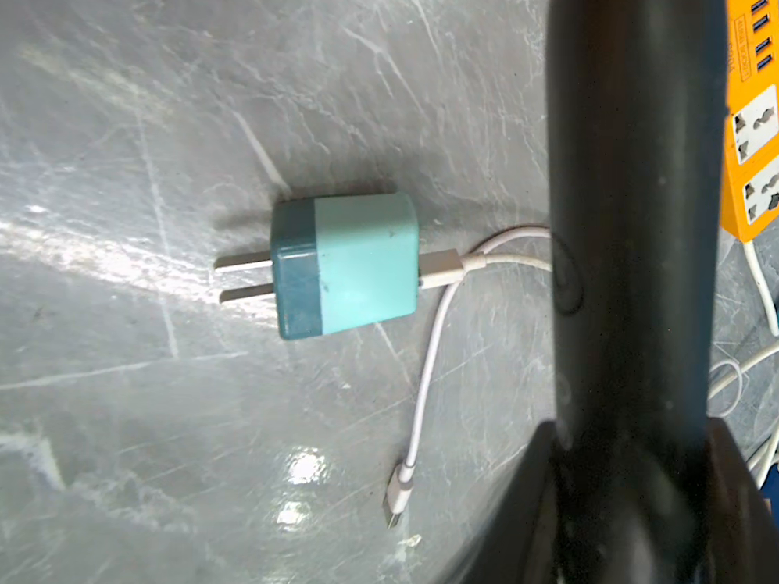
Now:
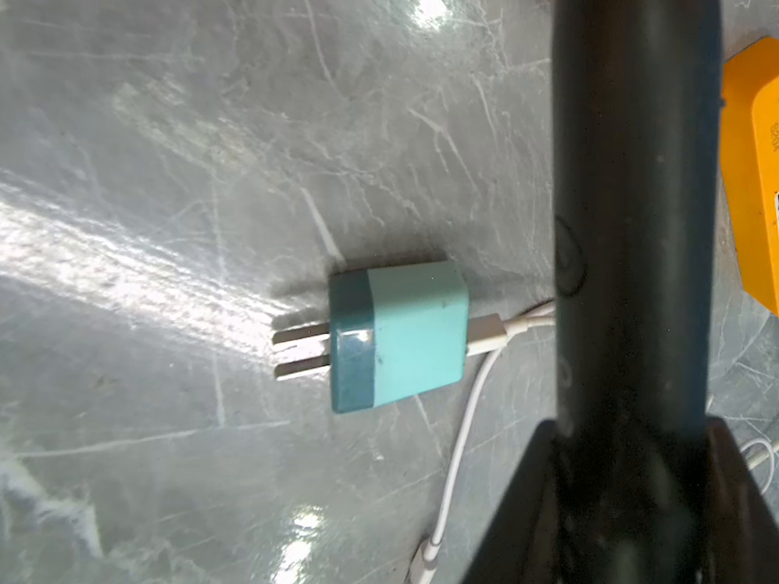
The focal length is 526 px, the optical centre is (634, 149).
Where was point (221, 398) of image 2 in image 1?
[172, 330]
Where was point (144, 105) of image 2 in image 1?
[47, 21]
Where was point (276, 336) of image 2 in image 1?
[217, 264]
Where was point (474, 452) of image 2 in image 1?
[443, 379]
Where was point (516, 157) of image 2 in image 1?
[463, 81]
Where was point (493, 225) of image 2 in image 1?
[445, 151]
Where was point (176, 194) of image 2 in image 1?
[96, 118]
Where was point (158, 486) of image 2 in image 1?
[115, 418]
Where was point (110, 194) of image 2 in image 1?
[21, 117]
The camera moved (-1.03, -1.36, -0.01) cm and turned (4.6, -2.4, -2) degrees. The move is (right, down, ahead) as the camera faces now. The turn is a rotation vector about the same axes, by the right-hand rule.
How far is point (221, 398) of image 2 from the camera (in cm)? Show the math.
Same point in image 1: (172, 330)
Lens distortion: small, but non-square pixels can throw off triangulation
Depth by eye ≈ 18.2 cm
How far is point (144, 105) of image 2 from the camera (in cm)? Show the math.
Same point in image 1: (47, 21)
Lens distortion: small, but non-square pixels can throw off triangulation
Depth by eye ≈ 14.3 cm
